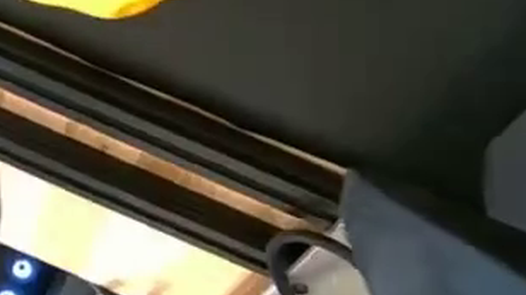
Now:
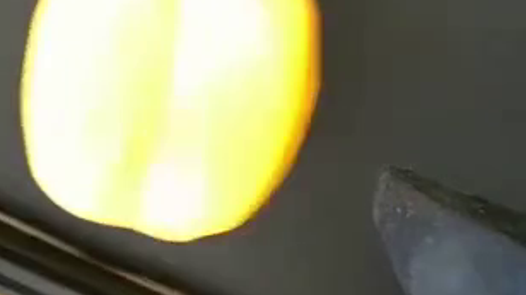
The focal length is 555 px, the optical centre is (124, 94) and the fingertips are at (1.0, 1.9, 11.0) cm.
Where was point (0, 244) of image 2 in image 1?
[6, 49]
